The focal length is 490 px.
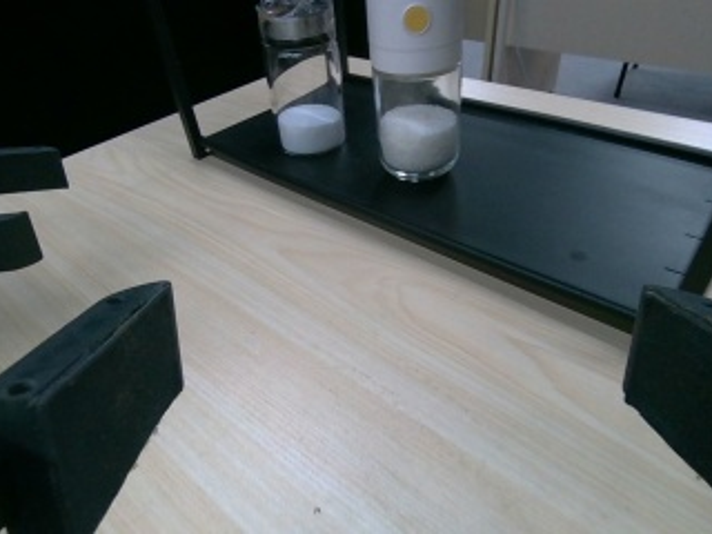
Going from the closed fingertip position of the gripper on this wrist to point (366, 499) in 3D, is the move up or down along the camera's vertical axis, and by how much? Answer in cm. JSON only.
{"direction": "down", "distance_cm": 8.6}

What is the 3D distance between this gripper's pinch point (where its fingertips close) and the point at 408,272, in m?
0.186

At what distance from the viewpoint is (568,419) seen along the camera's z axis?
0.213 metres

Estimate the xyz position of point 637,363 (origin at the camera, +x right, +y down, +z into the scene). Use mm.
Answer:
(52, 18, 90)

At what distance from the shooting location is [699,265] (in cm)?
19.2

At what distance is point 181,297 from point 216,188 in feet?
0.428

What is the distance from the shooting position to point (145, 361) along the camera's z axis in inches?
2.78

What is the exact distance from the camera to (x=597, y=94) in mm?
2070

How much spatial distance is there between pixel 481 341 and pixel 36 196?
0.381 meters

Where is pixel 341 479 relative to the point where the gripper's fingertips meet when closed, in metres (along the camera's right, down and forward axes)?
(-0.015, 0.081, 0.087)

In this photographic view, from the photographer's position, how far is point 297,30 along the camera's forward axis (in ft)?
1.108

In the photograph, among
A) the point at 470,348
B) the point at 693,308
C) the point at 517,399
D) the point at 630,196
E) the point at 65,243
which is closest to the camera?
the point at 693,308

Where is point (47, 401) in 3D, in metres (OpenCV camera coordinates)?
(-0.032, 0.014, 0.050)

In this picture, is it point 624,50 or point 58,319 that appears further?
point 624,50

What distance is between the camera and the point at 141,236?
347mm

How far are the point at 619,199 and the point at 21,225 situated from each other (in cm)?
33.8

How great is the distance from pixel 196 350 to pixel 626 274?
0.237 m

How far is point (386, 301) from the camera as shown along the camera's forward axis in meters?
0.278

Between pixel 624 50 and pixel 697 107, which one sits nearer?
pixel 624 50

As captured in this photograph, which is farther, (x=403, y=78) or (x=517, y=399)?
(x=403, y=78)

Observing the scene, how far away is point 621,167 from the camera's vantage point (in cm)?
35.1

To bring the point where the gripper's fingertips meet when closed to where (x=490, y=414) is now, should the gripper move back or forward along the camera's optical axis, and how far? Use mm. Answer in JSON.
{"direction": "forward", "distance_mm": 105}

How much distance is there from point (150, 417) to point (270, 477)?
0.145 metres

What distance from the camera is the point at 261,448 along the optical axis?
8.35 inches

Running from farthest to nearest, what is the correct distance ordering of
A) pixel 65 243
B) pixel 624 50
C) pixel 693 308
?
1. pixel 624 50
2. pixel 65 243
3. pixel 693 308

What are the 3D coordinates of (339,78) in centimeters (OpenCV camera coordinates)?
(-1.3, -14.9, 38.3)

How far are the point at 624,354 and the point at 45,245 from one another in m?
0.377
